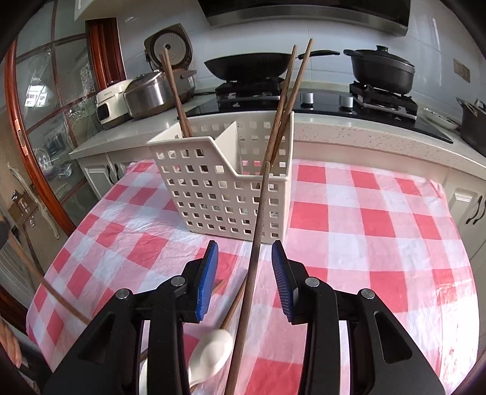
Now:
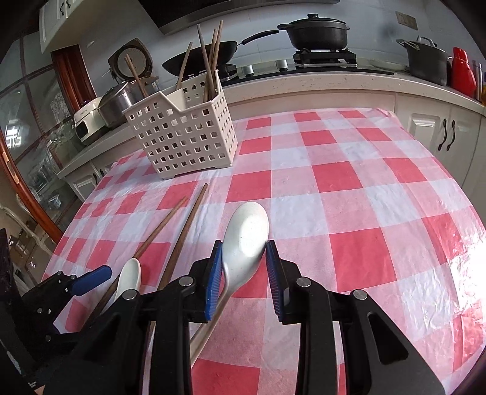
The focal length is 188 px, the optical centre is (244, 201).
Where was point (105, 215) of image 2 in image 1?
[114, 252]
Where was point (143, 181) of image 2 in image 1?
[164, 220]
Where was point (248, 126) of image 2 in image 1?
[299, 176]
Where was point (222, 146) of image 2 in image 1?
[279, 228]
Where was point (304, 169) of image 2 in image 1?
[361, 276]
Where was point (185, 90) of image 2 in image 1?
[240, 126]
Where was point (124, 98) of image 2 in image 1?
[154, 89]
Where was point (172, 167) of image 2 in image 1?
[206, 226]
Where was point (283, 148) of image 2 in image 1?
[341, 232]
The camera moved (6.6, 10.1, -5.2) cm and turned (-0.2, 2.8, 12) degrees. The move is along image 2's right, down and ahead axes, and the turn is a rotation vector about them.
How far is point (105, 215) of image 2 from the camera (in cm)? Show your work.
In image 1: (114, 252)
Lens distortion: too large to triangulate
Estimated depth ≈ 29.4 cm
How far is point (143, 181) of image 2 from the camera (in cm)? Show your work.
In image 1: (164, 220)
Lens distortion: too large to triangulate
Estimated depth ≈ 34.4 cm
